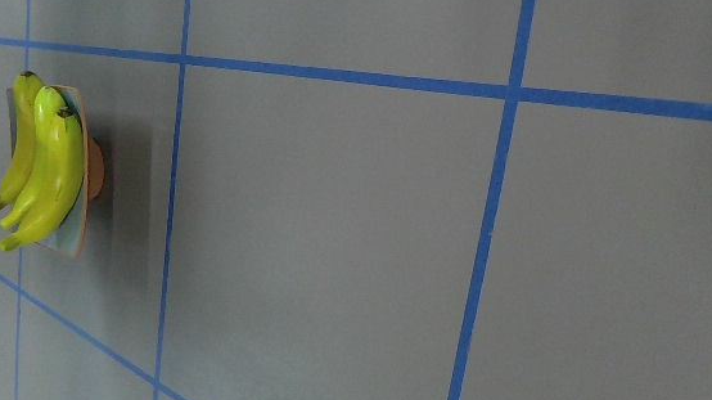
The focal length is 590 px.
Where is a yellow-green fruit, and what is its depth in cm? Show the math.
Position in the image: (61, 140)
Opposite edges: (30, 243), (73, 113)
Apparent size = sqrt((73 - 30)**2 + (243 - 113)**2) = 137 px
Real size ~ 18.0 cm
Distance = focal length * real size / apparent size = 590 * 18.0 / 137 = 77.5 cm
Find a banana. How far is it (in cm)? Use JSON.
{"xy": [27, 85], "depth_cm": 73.3}
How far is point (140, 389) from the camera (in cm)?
77.8
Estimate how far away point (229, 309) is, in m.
0.653
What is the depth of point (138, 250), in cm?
75.9
